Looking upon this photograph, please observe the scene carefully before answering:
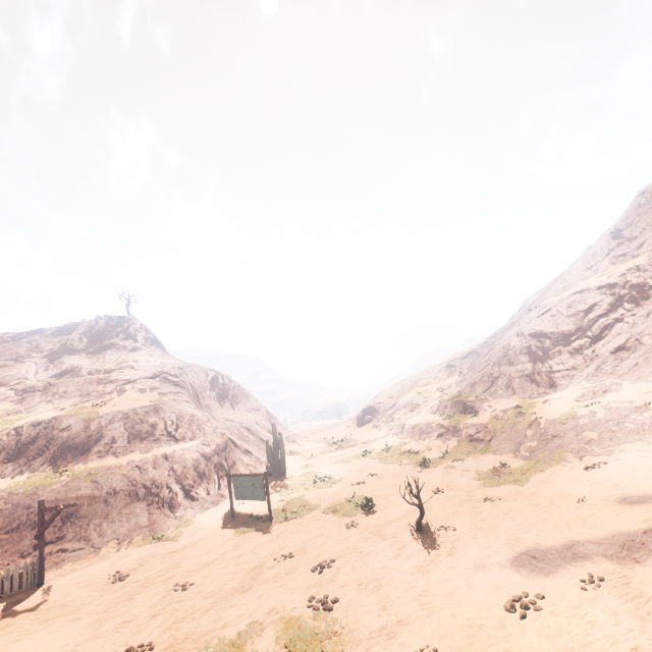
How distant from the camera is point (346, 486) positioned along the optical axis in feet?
63.1

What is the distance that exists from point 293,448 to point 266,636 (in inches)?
1217

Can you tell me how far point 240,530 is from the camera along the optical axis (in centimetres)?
1488

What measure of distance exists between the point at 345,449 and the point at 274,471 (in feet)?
30.7

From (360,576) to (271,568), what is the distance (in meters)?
3.24

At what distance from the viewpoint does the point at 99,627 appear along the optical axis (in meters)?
9.21

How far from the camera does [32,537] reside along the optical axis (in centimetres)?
1435

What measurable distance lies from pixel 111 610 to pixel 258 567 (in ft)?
14.5

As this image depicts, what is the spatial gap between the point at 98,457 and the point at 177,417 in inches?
217

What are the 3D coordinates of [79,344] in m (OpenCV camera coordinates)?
(-29.55, 2.26, 39.16)

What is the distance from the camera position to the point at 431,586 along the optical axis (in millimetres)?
8391

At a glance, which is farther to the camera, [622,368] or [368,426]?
[368,426]

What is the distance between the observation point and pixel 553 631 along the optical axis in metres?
6.20

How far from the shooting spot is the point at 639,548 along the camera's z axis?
299 inches

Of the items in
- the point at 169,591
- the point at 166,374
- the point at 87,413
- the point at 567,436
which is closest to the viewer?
the point at 169,591

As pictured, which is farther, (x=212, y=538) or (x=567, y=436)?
(x=567, y=436)

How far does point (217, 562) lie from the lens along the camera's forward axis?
39.7 feet

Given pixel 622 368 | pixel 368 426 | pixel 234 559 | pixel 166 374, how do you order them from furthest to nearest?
pixel 368 426
pixel 166 374
pixel 622 368
pixel 234 559

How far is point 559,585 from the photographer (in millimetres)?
7324

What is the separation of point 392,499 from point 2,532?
17408mm

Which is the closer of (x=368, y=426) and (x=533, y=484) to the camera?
(x=533, y=484)

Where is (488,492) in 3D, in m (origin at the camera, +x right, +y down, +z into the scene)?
(7.03, 7.21, 14.10)

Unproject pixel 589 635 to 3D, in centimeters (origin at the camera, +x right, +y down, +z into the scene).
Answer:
(477, 560, 591)
